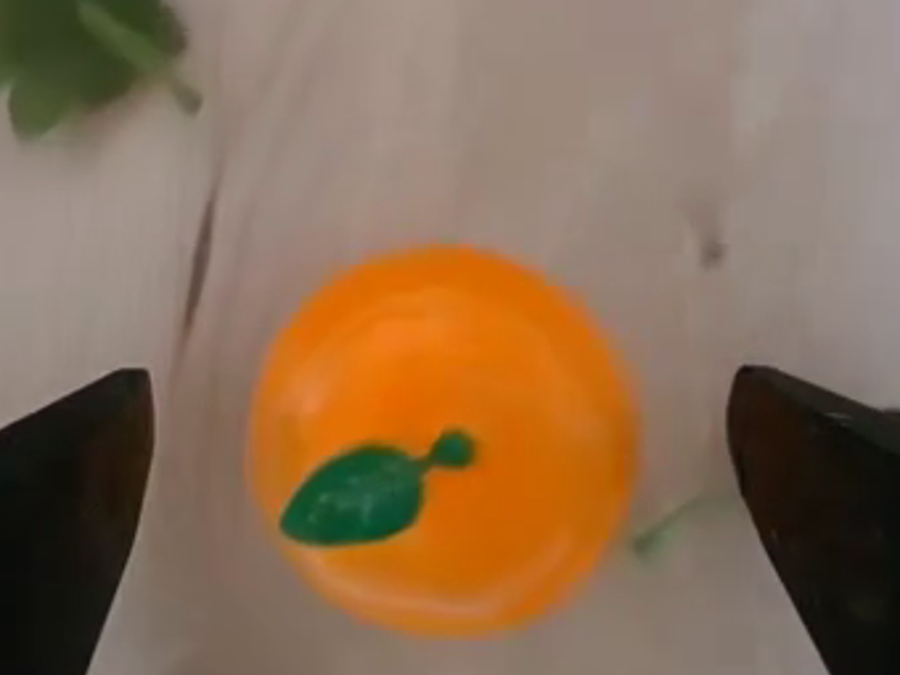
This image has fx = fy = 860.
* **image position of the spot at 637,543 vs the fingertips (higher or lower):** lower
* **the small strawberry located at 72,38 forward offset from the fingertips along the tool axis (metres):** 0.030
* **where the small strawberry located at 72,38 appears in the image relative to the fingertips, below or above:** above
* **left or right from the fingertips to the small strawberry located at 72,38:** left
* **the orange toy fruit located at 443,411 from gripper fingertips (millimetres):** 9
